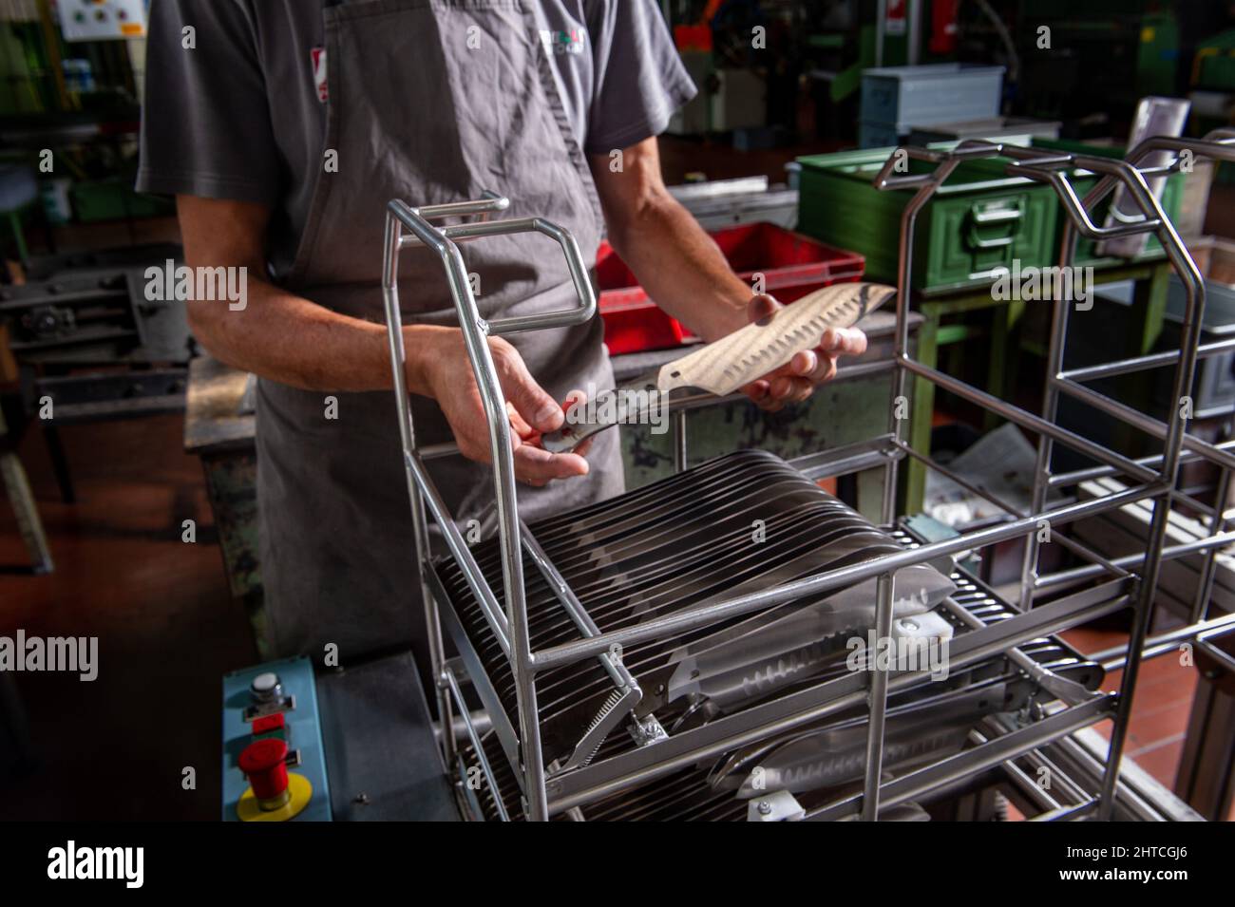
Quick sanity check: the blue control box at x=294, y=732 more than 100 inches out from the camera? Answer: no
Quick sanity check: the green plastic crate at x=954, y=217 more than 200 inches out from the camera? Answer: no
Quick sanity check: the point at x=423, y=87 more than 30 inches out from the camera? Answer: yes
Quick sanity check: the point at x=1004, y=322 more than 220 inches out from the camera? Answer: no
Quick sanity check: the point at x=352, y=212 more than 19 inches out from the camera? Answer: yes
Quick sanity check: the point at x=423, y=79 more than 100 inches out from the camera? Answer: no
